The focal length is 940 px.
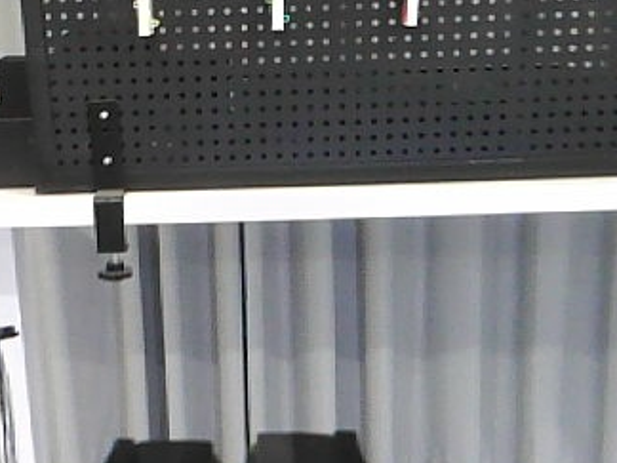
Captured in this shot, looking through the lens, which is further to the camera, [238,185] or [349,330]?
[349,330]

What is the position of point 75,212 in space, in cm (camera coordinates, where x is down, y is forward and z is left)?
(-1.9, 92.9, 23.3)

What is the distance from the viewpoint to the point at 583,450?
186.2 centimetres

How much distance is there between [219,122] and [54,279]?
87.4cm

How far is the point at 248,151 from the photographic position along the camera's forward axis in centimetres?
95.0

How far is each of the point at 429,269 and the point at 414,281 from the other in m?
0.035

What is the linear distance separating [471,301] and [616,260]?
10.43 inches

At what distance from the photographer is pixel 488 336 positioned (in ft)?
5.859

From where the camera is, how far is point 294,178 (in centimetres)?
96.2

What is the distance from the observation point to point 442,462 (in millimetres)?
1856

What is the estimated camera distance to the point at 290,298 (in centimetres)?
173.3

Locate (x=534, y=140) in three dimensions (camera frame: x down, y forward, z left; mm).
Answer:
(-91, 970, -224)

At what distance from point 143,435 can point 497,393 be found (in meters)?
0.680

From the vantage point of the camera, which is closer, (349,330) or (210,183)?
(210,183)

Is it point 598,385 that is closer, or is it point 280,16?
point 280,16

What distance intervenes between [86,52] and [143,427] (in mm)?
1004

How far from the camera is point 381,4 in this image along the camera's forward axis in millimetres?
924

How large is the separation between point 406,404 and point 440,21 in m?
1.031

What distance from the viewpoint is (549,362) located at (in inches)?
70.34

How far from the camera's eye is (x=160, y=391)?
1.758m

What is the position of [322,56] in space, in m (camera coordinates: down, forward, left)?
(-0.171, 0.931, -0.013)
